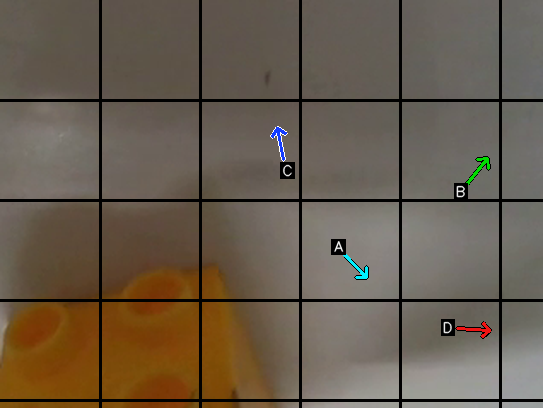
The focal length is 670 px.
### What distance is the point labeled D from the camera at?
4.2in

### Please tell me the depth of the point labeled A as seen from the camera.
3.8in

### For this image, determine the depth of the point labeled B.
3.4in

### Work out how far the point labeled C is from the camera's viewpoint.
3.1in

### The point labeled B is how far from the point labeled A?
0.9in

